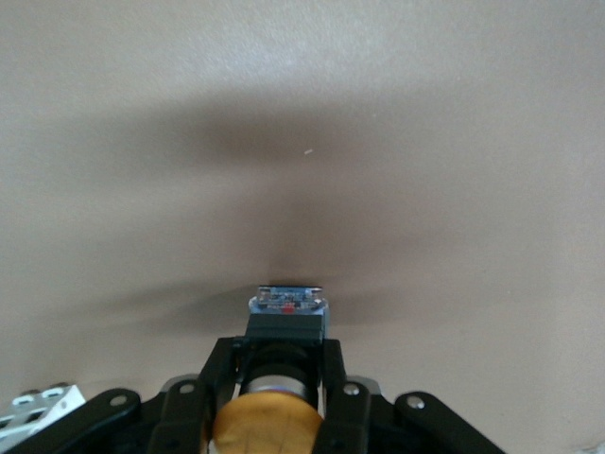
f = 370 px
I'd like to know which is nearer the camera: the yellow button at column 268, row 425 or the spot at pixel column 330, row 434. spot at pixel column 330, row 434
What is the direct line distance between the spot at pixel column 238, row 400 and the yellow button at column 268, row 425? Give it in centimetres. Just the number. 1.3
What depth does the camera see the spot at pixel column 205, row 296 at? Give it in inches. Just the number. 7.5
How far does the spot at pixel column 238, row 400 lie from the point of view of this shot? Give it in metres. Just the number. 0.120
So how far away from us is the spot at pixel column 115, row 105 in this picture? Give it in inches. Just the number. 6.2
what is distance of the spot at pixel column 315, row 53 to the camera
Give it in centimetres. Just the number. 15.5
